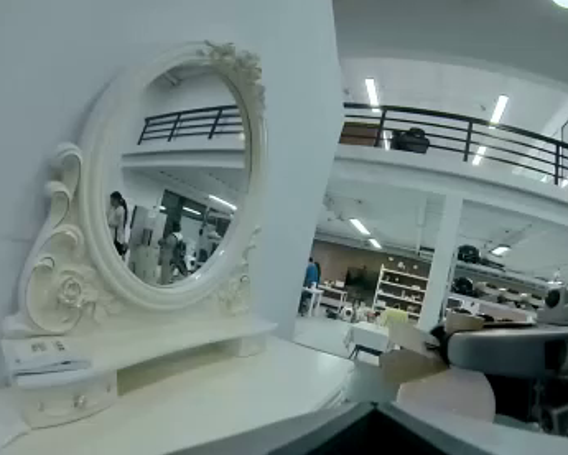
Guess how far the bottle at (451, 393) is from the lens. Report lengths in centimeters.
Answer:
12 centimeters.
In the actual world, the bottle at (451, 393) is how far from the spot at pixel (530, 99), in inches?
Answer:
approx 219 inches
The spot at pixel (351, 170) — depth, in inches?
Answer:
Roughly 131 inches from the viewpoint.
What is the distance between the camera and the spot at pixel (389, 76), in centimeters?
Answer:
Somewhere near 421 centimeters.
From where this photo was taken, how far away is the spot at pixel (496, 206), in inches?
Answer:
Looks like 96 inches.
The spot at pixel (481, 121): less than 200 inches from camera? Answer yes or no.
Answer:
yes
